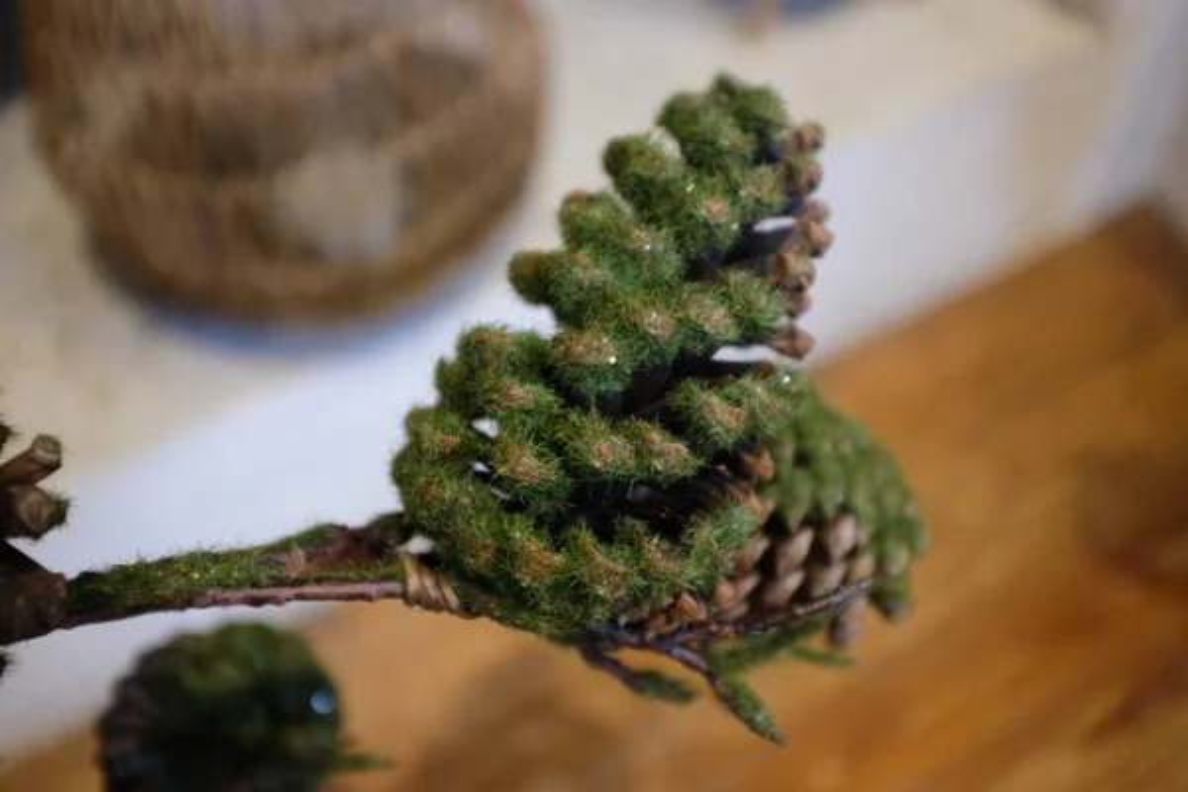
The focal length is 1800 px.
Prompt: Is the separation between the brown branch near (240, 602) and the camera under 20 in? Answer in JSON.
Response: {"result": true}

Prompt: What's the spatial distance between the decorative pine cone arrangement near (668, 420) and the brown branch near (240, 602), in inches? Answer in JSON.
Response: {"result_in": 2.7}

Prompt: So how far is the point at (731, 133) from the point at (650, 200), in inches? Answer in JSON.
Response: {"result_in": 0.7}

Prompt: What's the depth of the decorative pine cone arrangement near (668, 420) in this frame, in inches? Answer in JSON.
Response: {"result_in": 10.8}

